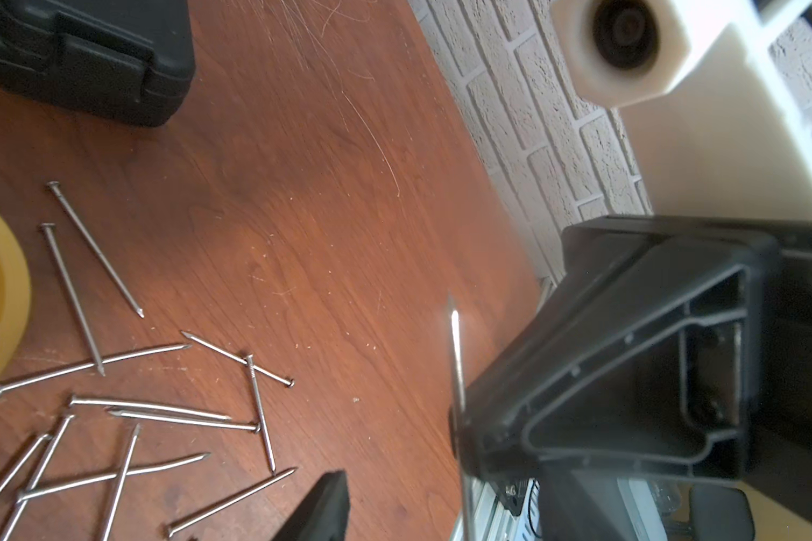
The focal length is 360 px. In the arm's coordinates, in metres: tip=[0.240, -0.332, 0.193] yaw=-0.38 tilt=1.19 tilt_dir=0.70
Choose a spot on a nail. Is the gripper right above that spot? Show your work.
Nail: pixel (54, 185)
Going straight down, the gripper lands at: (196, 482)
Gap right in the picture ≈ -0.103 m
Gap up in the picture ≈ 0.123 m
Picture right, in the arm's axes = (cos(yaw), sin(yaw)) = (cos(-0.38), sin(-0.38)) = (0.929, -0.371)
Picture up, in the arm's axes = (-sin(yaw), cos(yaw)) = (0.371, 0.929)
Move = gap right × picture right + gap up × picture up = -0.103 × (0.929, -0.371) + 0.123 × (0.371, 0.929) = (-0.050, 0.152) m
New position = tip + move = (0.240, -0.332) + (-0.050, 0.152) = (0.190, -0.180) m
Distance to move = √((-0.050)² + 0.152²) = 0.160 m
Lined up (within 0.02 m)? 0.160 ≥ 0.02, so no
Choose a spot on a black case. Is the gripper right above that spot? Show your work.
Black case: pixel (68, 17)
Going straight down, the gripper lands at: (196, 482)
Gap right in the picture ≈ -0.120 m
Gap up in the picture ≈ 0.163 m
Picture right, in the arm's axes = (cos(yaw), sin(yaw)) = (cos(-0.38), sin(-0.38)) = (0.929, -0.371)
Picture up, in the arm's axes = (-sin(yaw), cos(yaw)) = (0.371, 0.929)
Move = gap right × picture right + gap up × picture up = -0.120 × (0.929, -0.371) + 0.163 × (0.371, 0.929) = (-0.051, 0.196) m
New position = tip + move = (0.240, -0.332) + (-0.051, 0.196) = (0.189, -0.136) m
Distance to move = √((-0.051)² + 0.196²) = 0.203 m
Lined up (within 0.02 m)? 0.203 ≥ 0.02, so no
